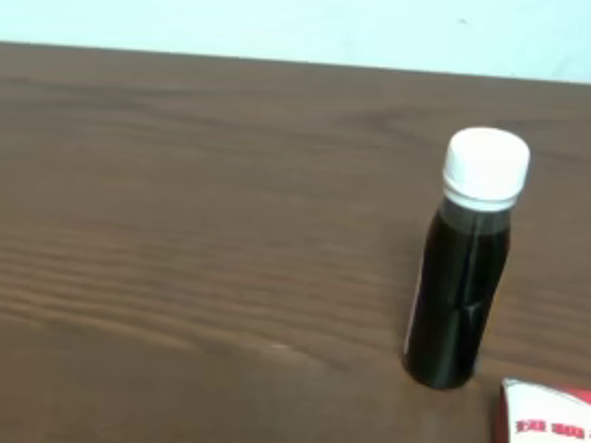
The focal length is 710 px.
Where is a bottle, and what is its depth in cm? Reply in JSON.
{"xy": [487, 153], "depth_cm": 25.3}
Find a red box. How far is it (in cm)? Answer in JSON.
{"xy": [574, 433], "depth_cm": 25.7}
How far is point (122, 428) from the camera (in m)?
0.300
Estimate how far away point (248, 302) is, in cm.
36.3
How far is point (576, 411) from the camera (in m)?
0.266
